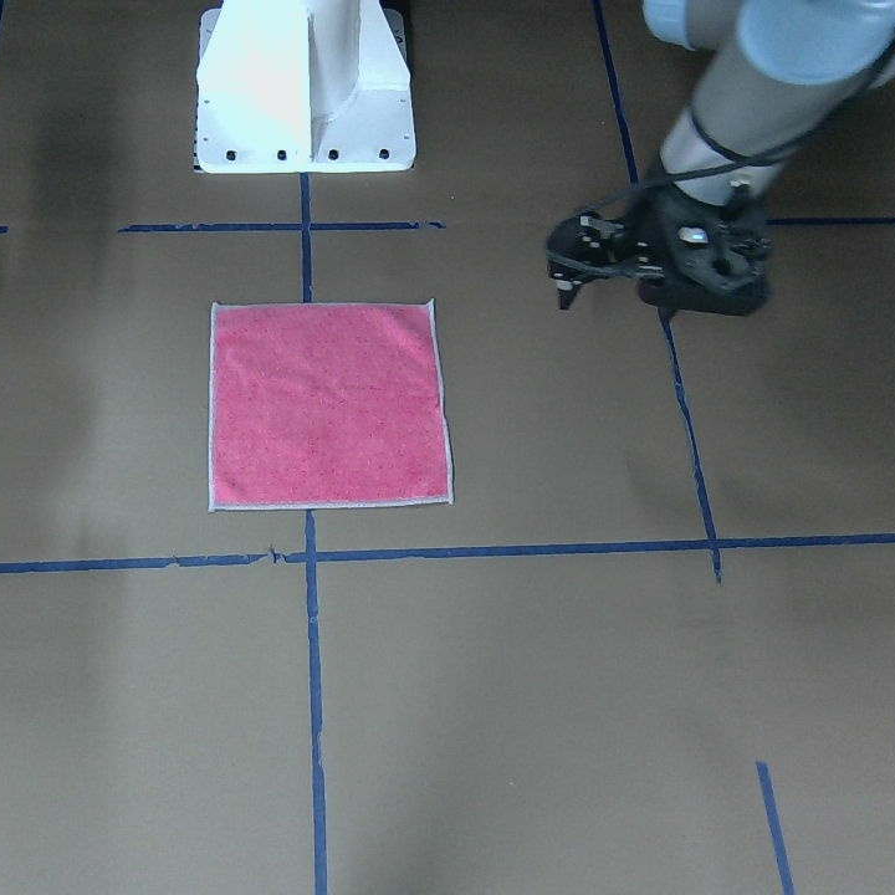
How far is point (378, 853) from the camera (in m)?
0.729
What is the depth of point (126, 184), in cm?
101.5
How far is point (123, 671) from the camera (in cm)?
78.4
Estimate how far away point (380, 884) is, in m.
0.722
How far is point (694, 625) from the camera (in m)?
0.823
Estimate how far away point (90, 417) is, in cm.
88.8
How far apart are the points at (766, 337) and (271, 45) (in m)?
0.644
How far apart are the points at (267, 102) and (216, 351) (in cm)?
34.0
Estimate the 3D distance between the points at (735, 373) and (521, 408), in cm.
24.3
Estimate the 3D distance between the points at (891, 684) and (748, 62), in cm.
60.9
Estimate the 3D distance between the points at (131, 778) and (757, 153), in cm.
68.4
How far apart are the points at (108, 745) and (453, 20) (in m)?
0.977
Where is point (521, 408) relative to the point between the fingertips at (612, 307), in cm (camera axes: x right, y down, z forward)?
-5.1, 8.0, 16.2
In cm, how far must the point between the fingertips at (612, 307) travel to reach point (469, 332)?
22.4
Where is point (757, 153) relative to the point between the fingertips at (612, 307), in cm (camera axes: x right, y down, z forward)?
2.8, -5.8, -22.0
